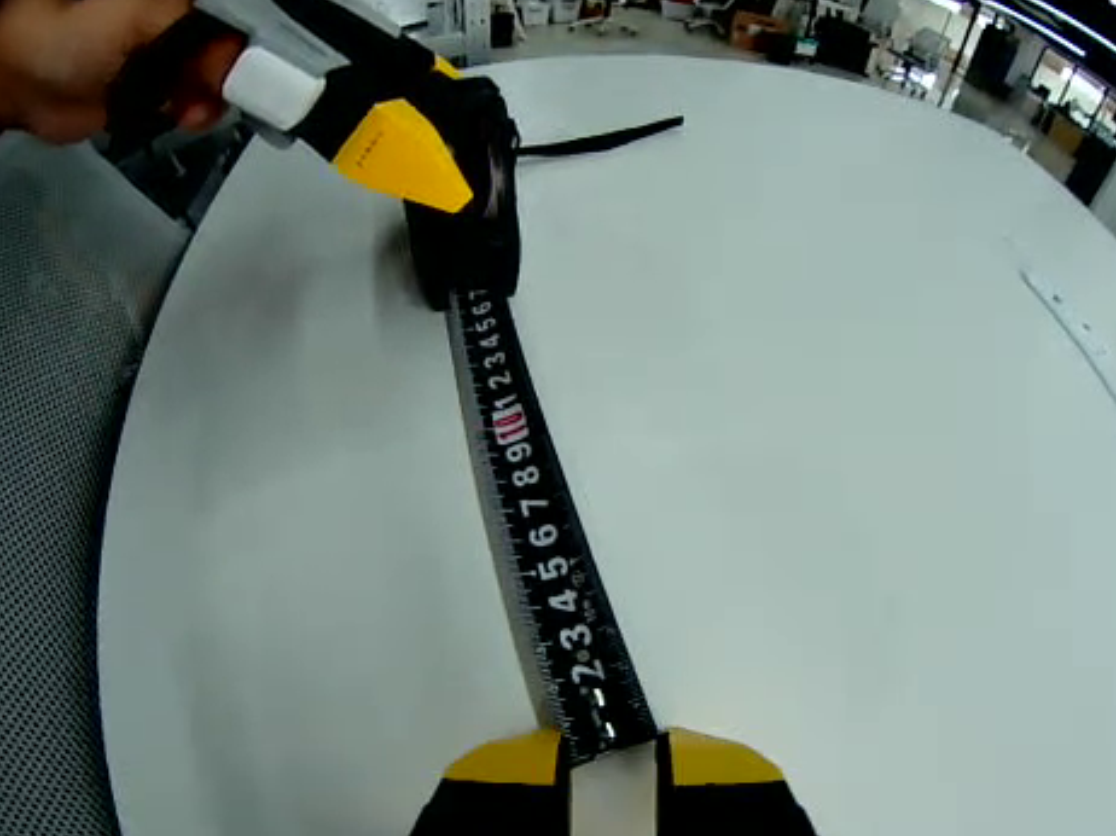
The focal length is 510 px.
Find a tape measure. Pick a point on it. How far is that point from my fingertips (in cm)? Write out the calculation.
Where the fingertips would meet: pixel (630, 724), depth ≈ 12.5 cm
Tape measure: pixel (578, 668), depth ≈ 12.4 cm
Ahead = object depth - fingertip depth = 12.4 - 12.5 = -0.1 cm
Right of the fingertips ≈ -1.3 cm
Down from the fingertips ≈ -1.7 cm
Total distance = √(ahead² + right² + down²) = √((-0.1)² + (-1.3)² + (-1.7)²) = 2.1 cm
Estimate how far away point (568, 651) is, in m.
0.13
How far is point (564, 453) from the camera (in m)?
0.17
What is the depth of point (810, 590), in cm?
15.0
